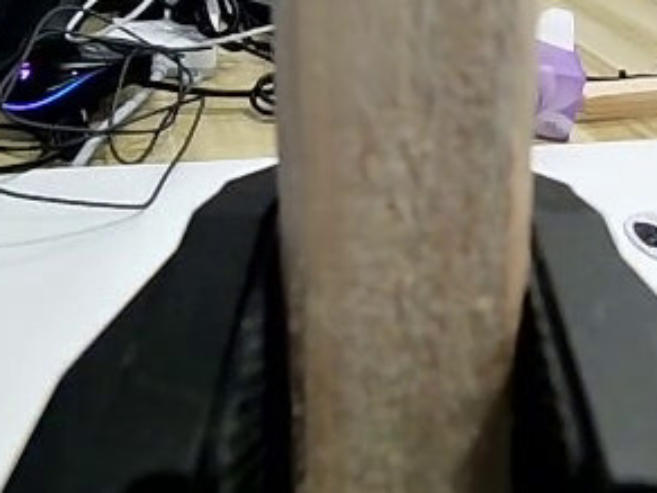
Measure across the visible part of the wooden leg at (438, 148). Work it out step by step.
Physical span ≈ 2.3 cm
Edges: (277, 148), (529, 148)
Span in pixels = 529 - 277 = 252 px
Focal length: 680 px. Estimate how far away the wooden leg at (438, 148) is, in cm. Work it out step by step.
Depth = focal length × physical span / span in pixels = 680 × 2.3 / 252 = 6.2 cm
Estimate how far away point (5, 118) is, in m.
0.441
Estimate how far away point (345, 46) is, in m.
0.060
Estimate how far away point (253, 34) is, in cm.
57.7
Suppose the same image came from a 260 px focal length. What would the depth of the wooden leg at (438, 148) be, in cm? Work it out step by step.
Depth = focal length × physical span / span in pixels = 260 × 2.3 / 252 = 2.4 cm
